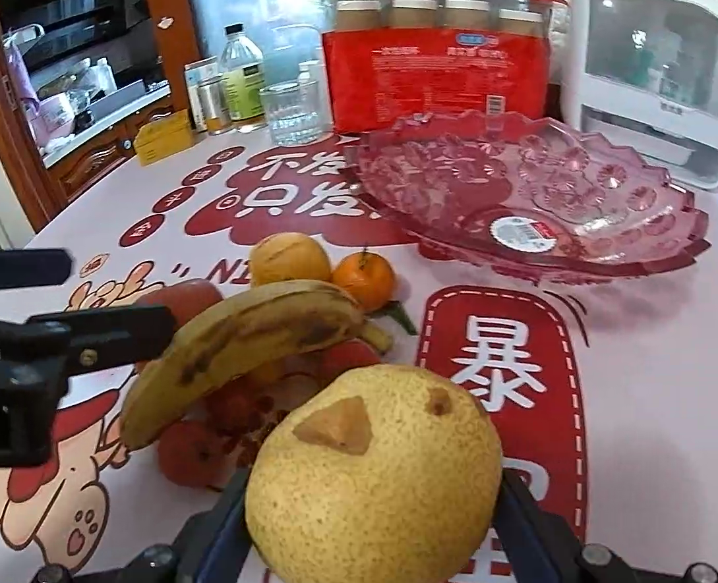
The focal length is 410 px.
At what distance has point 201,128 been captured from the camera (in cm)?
70.4

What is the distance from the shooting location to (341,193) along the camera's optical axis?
15.71 inches

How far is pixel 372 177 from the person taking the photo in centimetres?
29.0

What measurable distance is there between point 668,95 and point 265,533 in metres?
0.579

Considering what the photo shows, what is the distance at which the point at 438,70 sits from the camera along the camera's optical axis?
449mm

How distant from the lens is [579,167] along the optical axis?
33.6 cm

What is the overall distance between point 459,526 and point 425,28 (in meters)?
0.515

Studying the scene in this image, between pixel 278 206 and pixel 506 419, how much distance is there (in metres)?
0.297

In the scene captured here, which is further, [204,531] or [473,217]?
[473,217]

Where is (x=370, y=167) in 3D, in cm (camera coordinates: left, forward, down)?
(-0.8, 29.8, -9.5)

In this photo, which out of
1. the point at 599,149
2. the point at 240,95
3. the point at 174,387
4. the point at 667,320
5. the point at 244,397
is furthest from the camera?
the point at 240,95

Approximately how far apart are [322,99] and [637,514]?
578 mm

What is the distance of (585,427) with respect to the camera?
178mm

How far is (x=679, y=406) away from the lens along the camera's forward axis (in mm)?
176

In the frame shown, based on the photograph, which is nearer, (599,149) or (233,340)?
(233,340)

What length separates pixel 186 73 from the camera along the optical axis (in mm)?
658

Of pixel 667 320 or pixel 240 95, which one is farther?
pixel 240 95

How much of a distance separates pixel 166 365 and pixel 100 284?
24.2cm

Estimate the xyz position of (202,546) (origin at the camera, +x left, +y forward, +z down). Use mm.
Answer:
(35, 69, 53)

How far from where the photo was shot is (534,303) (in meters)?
0.252

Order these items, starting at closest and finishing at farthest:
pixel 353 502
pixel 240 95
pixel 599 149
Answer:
pixel 353 502 < pixel 599 149 < pixel 240 95

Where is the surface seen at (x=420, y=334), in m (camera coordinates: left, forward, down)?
(-0.037, 0.240, 0.026)

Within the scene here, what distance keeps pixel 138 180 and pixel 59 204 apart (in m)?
0.900
